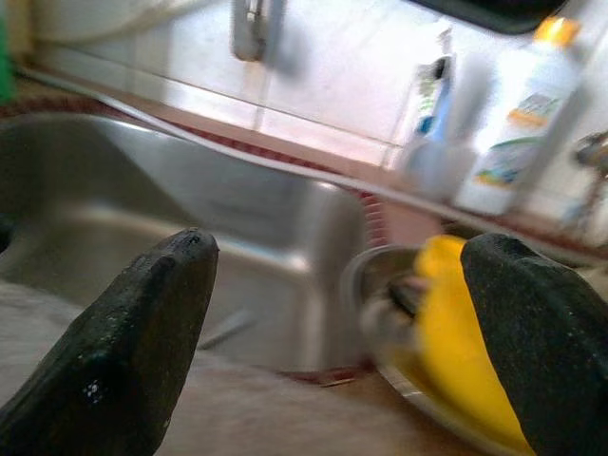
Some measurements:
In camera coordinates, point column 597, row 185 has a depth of 475 mm.
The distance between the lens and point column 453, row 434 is 172 mm.
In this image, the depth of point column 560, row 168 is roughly 511 mm.
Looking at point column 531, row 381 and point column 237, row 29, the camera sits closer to point column 531, row 381.
